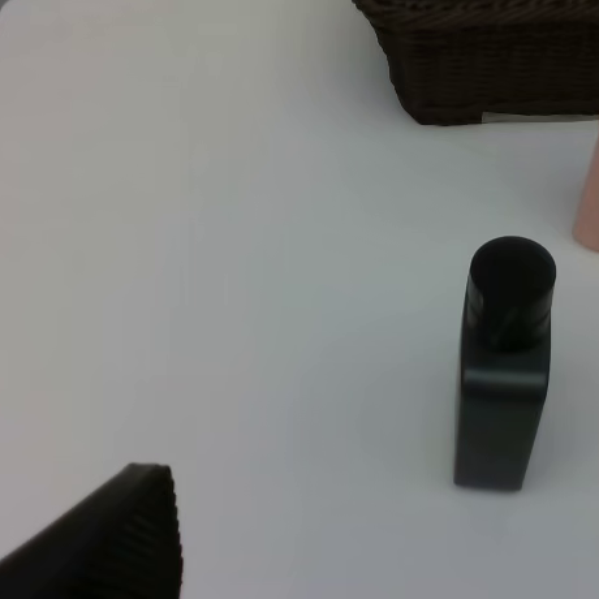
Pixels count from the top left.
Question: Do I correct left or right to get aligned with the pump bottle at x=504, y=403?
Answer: Right

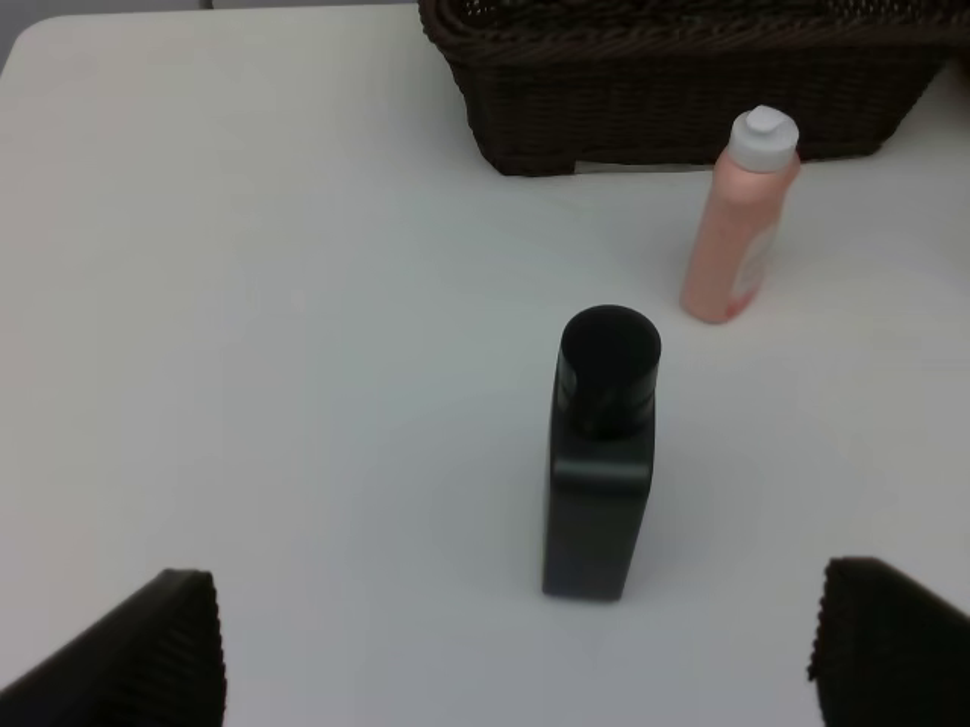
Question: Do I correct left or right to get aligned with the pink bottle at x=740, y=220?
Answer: Right

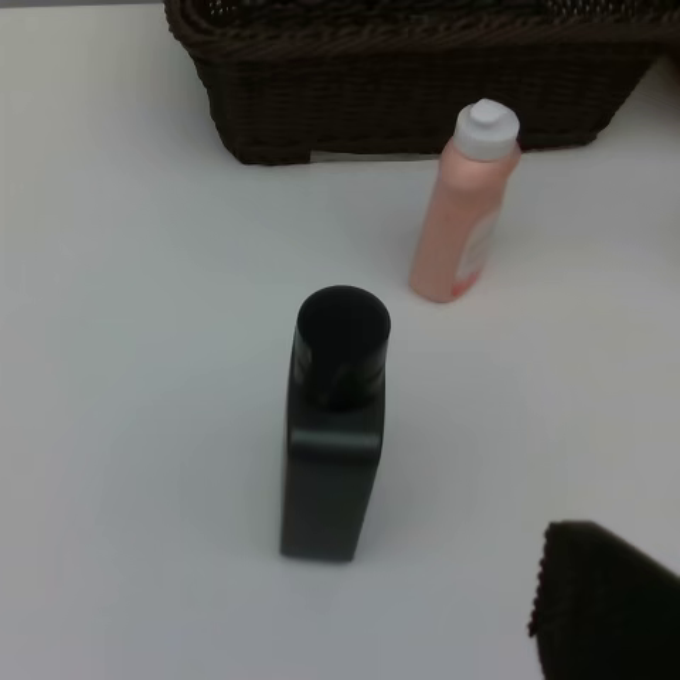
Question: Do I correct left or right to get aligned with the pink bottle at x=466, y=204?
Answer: Right

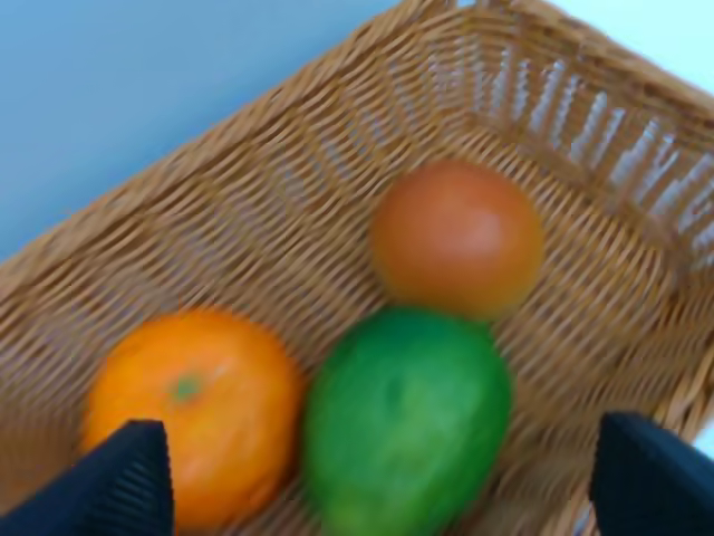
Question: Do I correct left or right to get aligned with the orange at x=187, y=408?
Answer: Left

